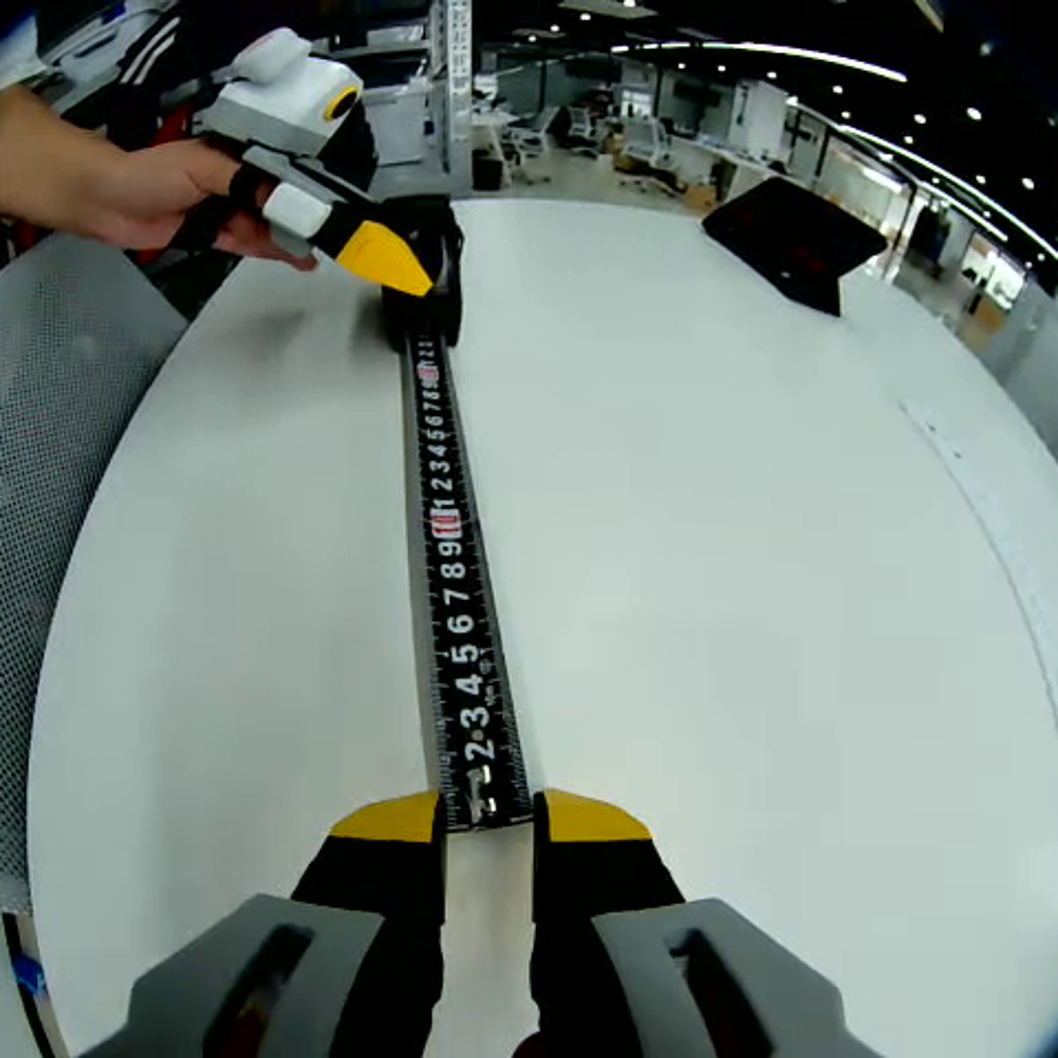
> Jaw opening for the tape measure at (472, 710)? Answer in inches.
Approximately 0.9 in
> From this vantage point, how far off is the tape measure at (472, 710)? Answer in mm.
Approximately 125 mm
